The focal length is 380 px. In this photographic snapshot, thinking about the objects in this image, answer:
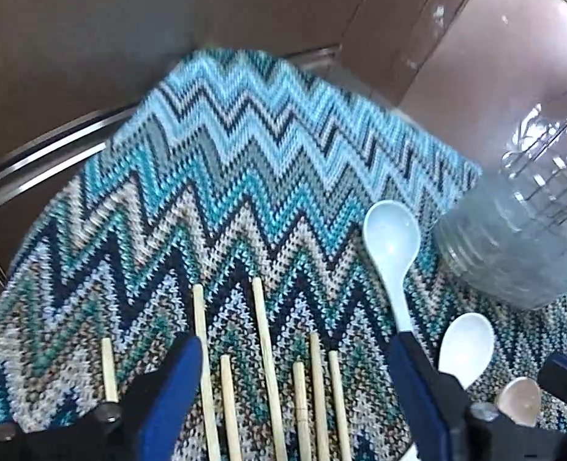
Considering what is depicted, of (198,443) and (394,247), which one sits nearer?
(198,443)

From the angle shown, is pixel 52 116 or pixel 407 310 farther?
pixel 52 116

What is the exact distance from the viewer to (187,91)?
30.4cm

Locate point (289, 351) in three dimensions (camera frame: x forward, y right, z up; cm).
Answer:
(20.7, 0.3, -6.9)

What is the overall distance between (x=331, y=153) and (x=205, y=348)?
0.202 m

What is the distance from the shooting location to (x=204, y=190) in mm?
249

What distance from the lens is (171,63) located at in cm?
33.5

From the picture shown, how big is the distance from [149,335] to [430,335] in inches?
7.32

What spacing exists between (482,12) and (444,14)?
0.484ft

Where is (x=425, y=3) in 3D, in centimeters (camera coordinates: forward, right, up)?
(66.7, 30.2, 49.6)

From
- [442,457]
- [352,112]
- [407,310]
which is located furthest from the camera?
[352,112]

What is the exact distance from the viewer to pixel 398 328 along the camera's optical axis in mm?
230

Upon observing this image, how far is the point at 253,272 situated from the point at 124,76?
22.2 centimetres

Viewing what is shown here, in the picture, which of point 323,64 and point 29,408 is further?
point 323,64

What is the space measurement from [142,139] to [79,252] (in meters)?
0.100

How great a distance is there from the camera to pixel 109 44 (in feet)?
0.850

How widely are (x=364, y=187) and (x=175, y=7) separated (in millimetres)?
231

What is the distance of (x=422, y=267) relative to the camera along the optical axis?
28.0 centimetres

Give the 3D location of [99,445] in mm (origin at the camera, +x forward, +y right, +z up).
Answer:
(61, -38, -43)

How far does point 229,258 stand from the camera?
0.754 feet

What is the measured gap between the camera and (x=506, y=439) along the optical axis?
0.191ft

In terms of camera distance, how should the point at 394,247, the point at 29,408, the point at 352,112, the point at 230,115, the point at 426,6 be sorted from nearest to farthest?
the point at 29,408, the point at 394,247, the point at 230,115, the point at 352,112, the point at 426,6

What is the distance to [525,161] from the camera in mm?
215
